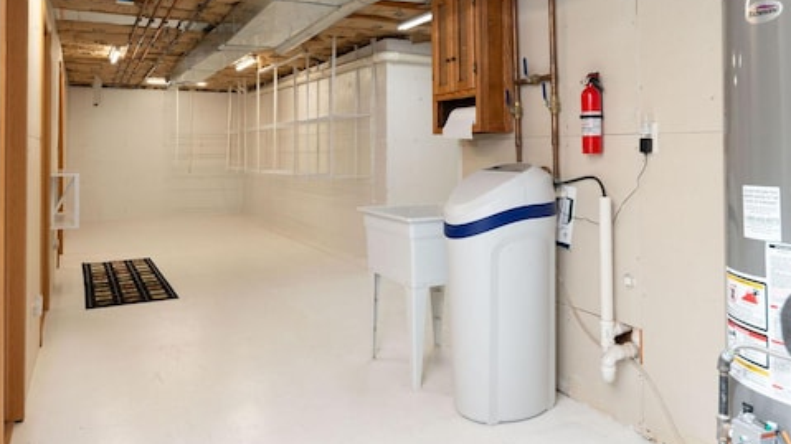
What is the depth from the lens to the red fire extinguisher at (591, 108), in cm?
265.6
